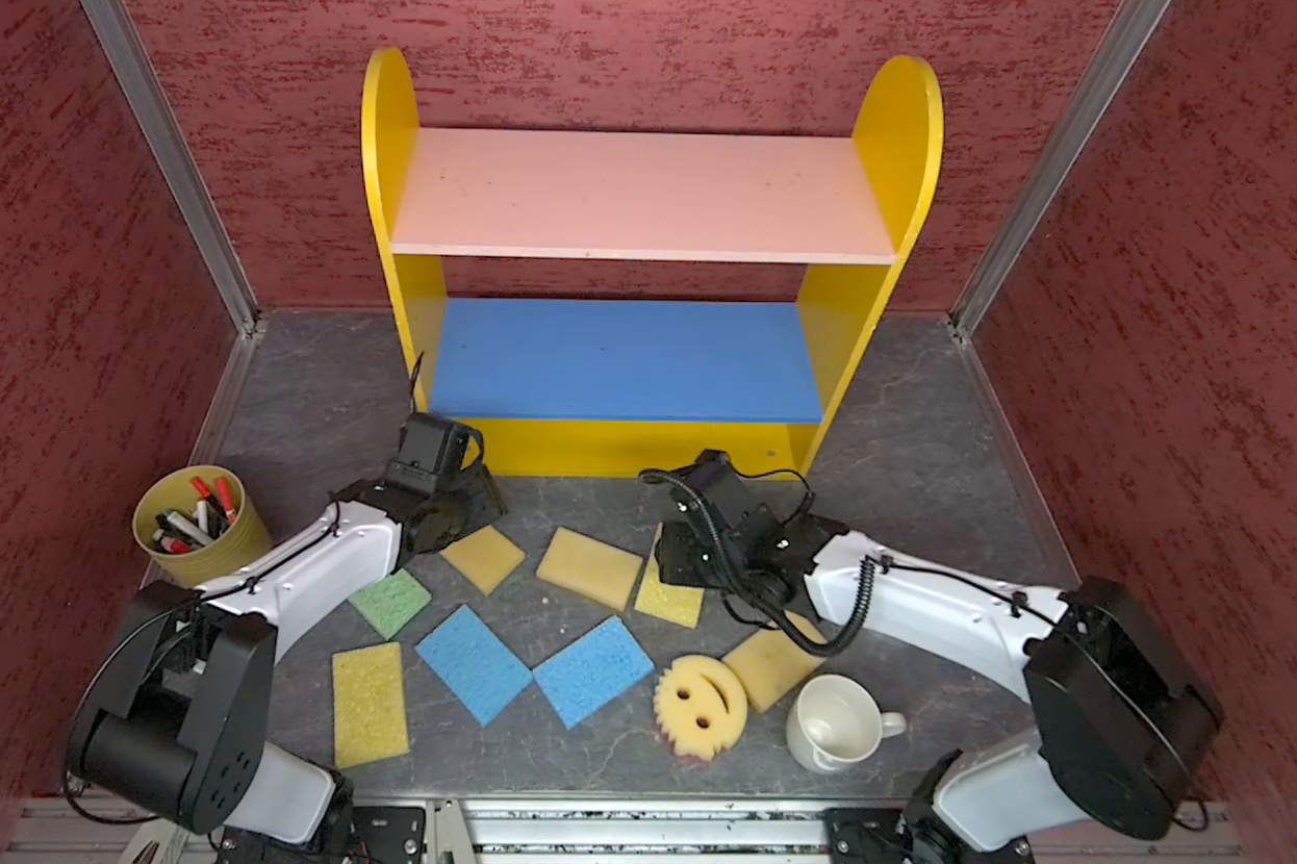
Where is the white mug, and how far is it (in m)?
(835, 723), 0.828 m
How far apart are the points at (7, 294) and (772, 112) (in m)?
0.90
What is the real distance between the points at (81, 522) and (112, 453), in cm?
9.7
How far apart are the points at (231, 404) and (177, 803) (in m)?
0.81
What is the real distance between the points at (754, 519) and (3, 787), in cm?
77.7
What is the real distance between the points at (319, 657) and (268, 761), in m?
0.34
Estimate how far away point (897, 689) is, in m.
0.86
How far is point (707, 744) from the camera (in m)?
0.79
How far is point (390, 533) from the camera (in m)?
0.62
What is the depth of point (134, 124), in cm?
97.6
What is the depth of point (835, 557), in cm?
60.5
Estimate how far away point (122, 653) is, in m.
0.43
